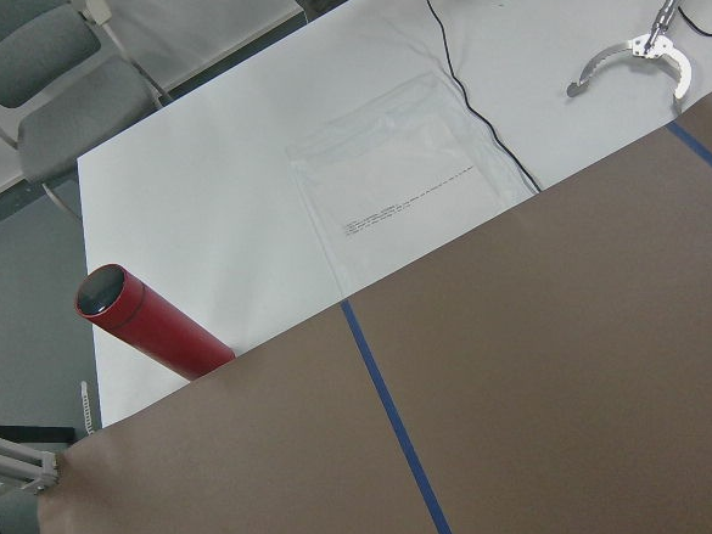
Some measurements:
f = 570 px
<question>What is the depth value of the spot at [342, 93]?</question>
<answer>About 38.6 inches from the camera.</answer>
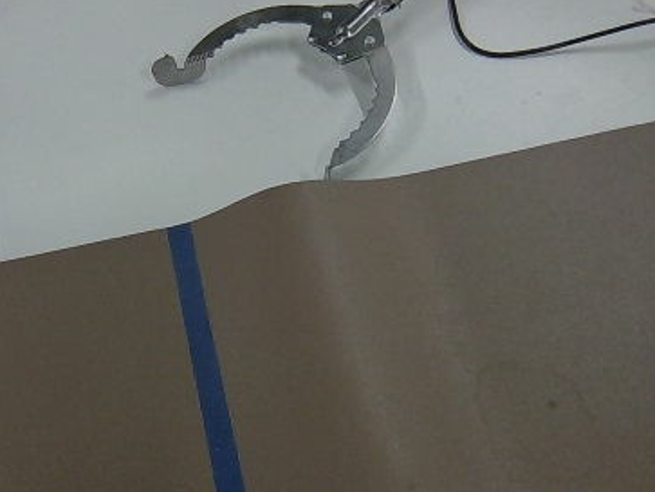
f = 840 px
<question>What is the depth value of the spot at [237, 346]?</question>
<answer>About 12.8 inches from the camera.</answer>
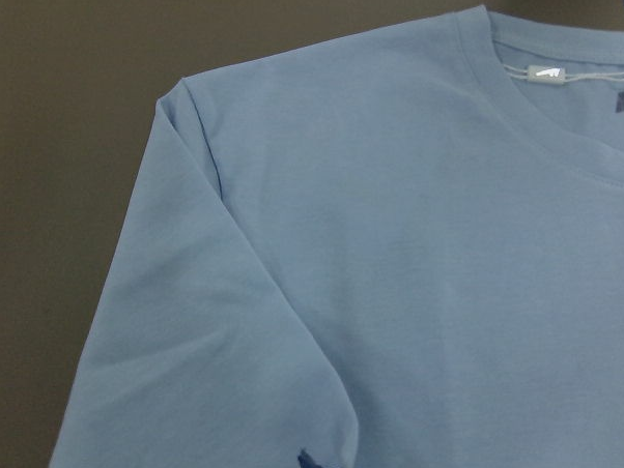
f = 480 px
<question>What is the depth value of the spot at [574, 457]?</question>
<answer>About 7.0 inches from the camera.</answer>
